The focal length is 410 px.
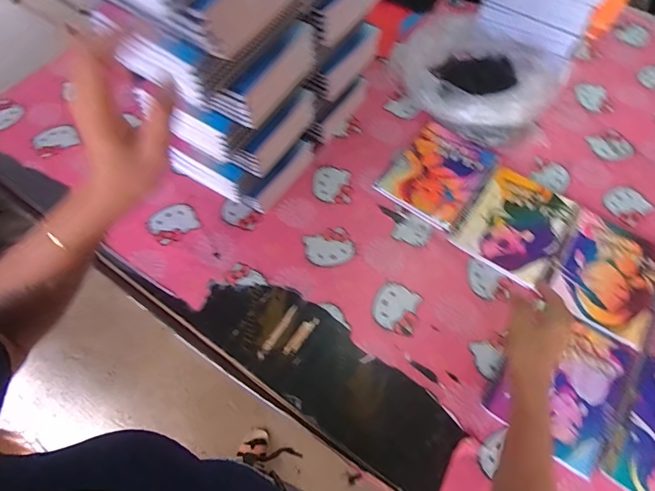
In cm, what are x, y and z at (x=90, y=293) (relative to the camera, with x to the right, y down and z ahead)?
(-91.1, 18.5, 157.0)

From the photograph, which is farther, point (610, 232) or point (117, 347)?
point (117, 347)

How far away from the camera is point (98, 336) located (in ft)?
5.182

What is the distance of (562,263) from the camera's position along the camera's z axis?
0.686 m

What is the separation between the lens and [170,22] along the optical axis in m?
0.370

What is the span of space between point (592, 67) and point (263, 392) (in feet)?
3.269

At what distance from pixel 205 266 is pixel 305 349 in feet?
0.722

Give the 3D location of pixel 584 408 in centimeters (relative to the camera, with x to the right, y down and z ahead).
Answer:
(36.5, 23.1, 57.9)

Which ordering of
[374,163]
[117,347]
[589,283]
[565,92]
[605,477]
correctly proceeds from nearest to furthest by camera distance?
[605,477] → [589,283] → [374,163] → [565,92] → [117,347]

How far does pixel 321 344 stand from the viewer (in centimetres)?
63.2

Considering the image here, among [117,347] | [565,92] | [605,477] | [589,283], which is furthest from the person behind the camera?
[117,347]

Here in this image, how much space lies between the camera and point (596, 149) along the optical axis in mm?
819

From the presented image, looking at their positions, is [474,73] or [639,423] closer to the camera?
[639,423]

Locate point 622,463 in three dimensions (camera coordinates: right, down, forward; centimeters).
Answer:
(39.7, 29.3, 55.0)

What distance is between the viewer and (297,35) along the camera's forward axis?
535mm

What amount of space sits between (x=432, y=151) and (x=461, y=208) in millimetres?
135

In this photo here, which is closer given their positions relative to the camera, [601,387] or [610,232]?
[601,387]

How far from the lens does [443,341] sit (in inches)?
24.84

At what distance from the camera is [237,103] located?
1.612 feet

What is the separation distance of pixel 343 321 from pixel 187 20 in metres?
0.451

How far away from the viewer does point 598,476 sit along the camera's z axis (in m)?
0.555

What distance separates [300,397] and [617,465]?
1.445ft

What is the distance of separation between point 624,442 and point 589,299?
0.208 meters
